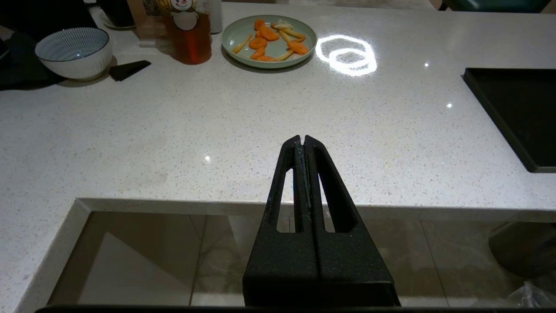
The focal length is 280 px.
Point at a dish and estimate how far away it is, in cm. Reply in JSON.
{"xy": [238, 31], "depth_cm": 62.0}
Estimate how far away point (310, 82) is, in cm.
53.3
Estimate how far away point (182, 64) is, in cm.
55.6
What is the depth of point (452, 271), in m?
1.170
